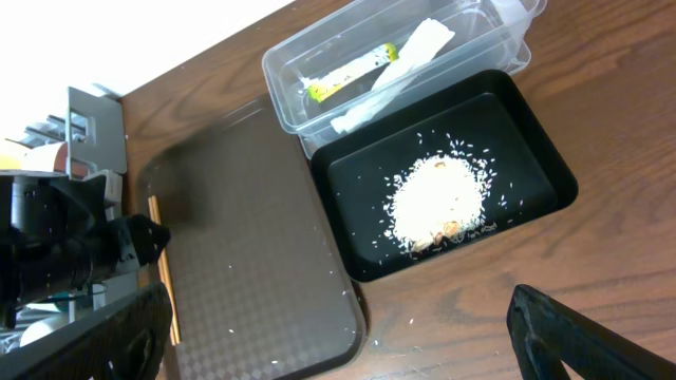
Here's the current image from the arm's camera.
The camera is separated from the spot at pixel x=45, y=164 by 0.506 m.
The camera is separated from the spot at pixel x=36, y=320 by 0.473 m.
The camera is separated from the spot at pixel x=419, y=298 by 0.413 m.
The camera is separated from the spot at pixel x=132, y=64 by 0.614 m.
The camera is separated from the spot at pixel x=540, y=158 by 0.404 m.
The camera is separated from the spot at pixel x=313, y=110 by 0.505 m.
